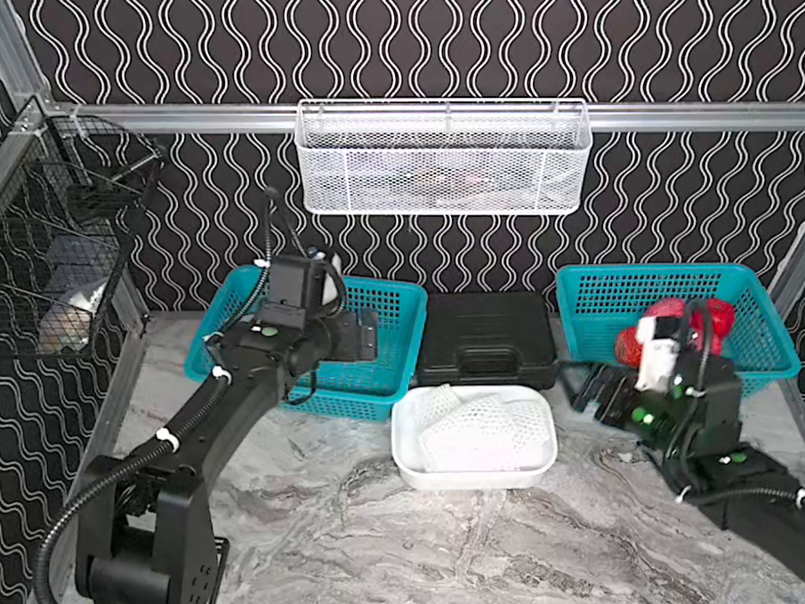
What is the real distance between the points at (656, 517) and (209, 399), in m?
0.686
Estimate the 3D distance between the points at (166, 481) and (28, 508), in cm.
55.4
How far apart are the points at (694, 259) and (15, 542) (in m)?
1.158
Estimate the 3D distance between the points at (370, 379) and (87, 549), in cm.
65.9
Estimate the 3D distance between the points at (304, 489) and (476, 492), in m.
0.259
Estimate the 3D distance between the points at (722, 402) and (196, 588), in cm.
51.2
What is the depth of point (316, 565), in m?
0.931
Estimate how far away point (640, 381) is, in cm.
76.7
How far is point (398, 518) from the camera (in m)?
0.970
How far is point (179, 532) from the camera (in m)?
0.492
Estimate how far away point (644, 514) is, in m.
0.982
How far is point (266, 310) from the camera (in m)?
0.725
